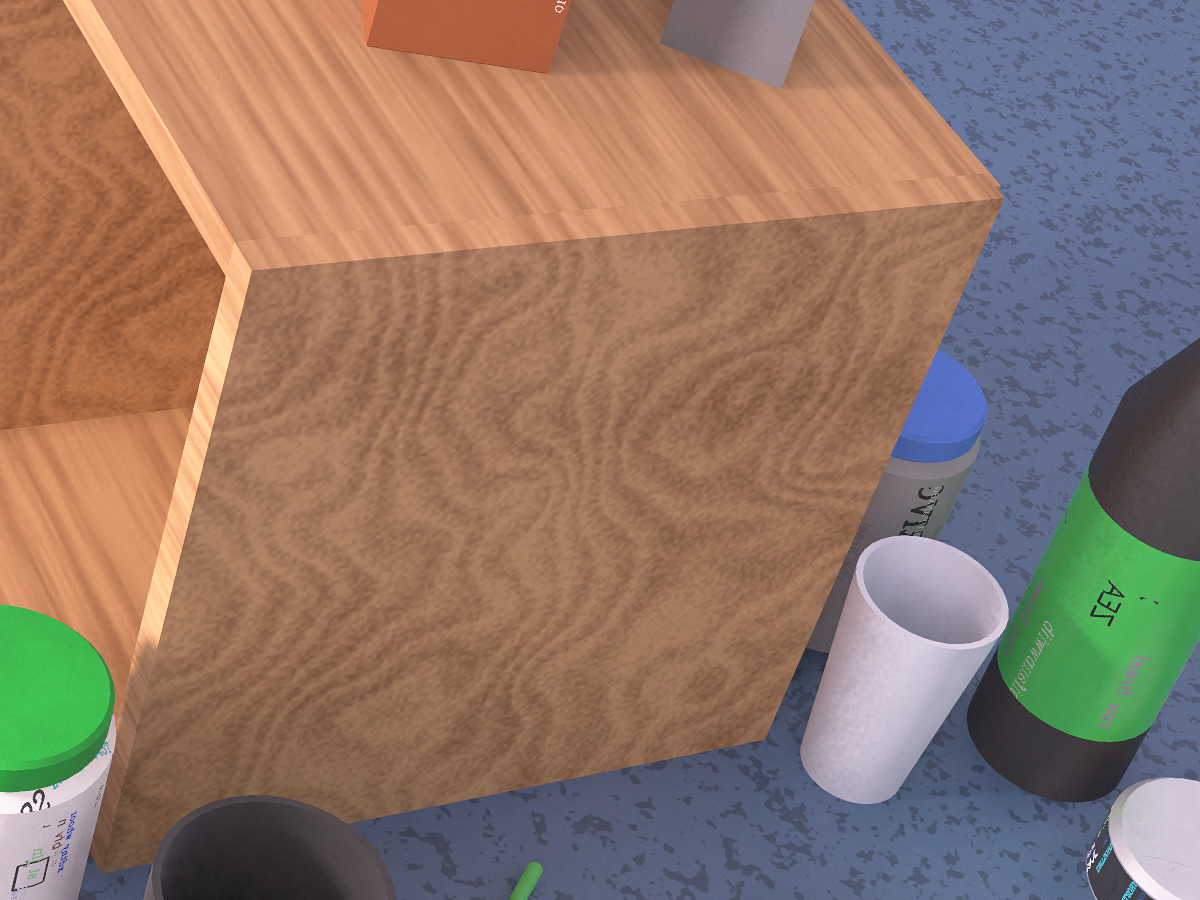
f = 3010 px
Which is closest to the camera between the cup at x=897, y=668 and pixel x=272, y=285?
Answer:
pixel x=272, y=285
For this image, determine the depth of pixel x=345, y=806.
Answer:
1.20 meters
Please report how much more distance separates the camera from pixel x=1174, y=279 than from pixel x=180, y=243.
Answer:
0.40 meters
Please give distance of pixel x=102, y=589 from the cup at x=897, y=668.
Answer:
0.33 meters
how far away is pixel x=794, y=762 from pixel x=1174, y=279
Answer:
0.50 meters
Say the depth of pixel x=794, y=762.
Answer:
1.31 meters
How much distance separates the camera from pixel x=128, y=265?
Answer:
1.28 meters
